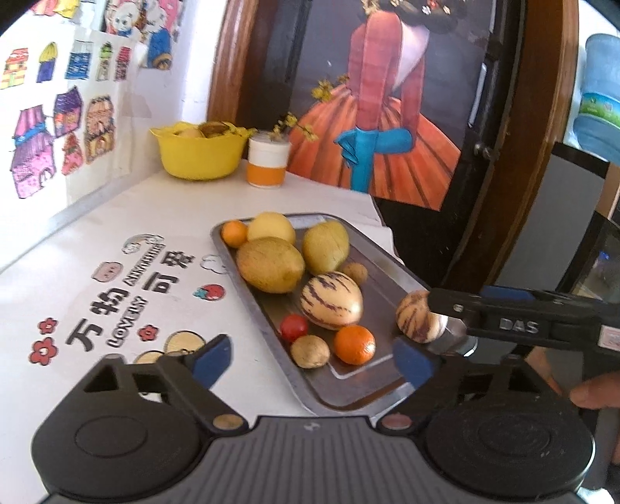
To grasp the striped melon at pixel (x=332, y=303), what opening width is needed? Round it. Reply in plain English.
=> From the image, the width of the striped melon at pixel (x=332, y=303) is estimated at 5 cm.
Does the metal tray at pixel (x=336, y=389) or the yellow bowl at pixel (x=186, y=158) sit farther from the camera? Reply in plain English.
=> Of the metal tray at pixel (x=336, y=389) and the yellow bowl at pixel (x=186, y=158), the more distant from the viewpoint is the yellow bowl.
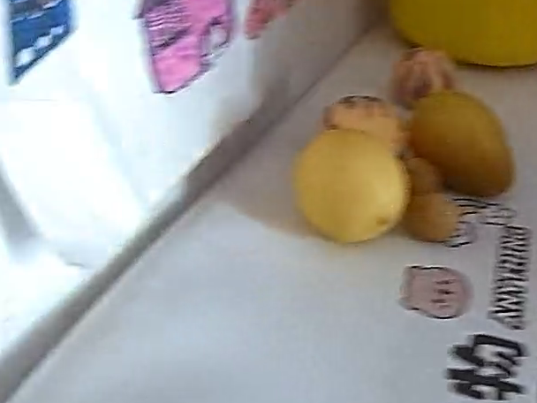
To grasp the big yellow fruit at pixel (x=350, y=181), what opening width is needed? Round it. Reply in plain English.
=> From the image, the width of the big yellow fruit at pixel (x=350, y=181) is estimated at 6 cm.
